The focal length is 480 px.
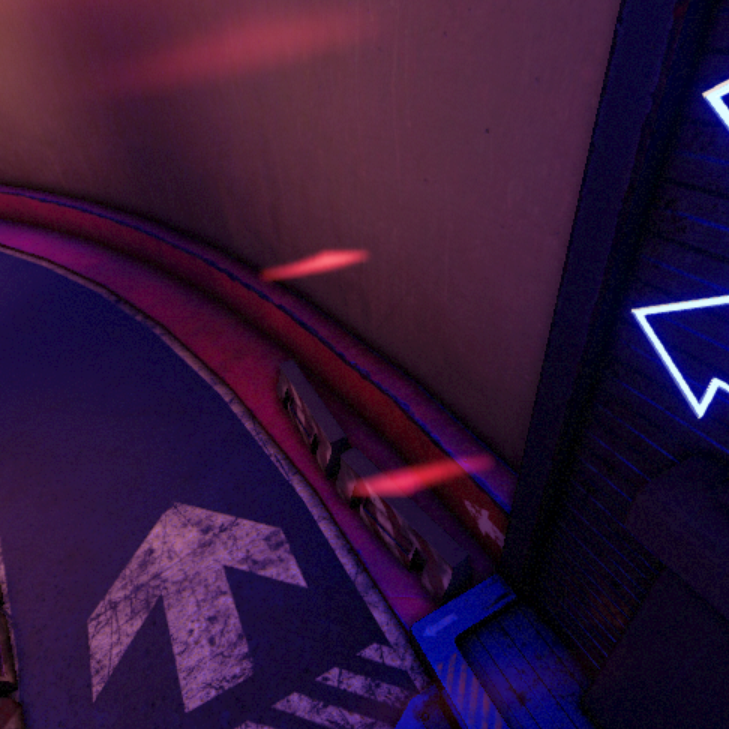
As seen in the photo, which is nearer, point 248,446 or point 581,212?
point 581,212

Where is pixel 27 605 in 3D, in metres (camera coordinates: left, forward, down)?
(5.04, 7.19, 3.59)

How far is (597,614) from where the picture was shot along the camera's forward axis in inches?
211

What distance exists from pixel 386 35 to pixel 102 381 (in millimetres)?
9568

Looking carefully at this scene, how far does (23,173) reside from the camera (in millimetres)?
18490

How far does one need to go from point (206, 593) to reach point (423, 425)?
4133mm

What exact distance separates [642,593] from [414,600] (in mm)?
3134

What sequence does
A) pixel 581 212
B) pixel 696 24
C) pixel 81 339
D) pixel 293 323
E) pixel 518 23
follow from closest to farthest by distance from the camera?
pixel 696 24 < pixel 581 212 < pixel 518 23 < pixel 293 323 < pixel 81 339

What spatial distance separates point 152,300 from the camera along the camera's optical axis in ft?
45.5

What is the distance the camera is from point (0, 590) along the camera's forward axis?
7.36 m

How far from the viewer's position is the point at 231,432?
9.74 meters

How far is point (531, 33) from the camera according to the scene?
415cm

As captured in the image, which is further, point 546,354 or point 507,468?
point 507,468

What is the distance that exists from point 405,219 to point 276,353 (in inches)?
224

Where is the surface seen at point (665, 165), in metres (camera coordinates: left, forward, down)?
(-1.93, 3.09, -1.28)

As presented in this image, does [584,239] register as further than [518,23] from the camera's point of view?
No

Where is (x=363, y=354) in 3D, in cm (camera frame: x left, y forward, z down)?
(2, 919, -19)

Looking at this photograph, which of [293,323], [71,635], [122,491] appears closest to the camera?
[71,635]

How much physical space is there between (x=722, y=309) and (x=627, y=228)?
0.78 metres

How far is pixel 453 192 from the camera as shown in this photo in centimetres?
579

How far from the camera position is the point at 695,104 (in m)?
2.81

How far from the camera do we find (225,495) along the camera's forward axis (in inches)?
336

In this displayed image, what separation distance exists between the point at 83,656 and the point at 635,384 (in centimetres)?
763
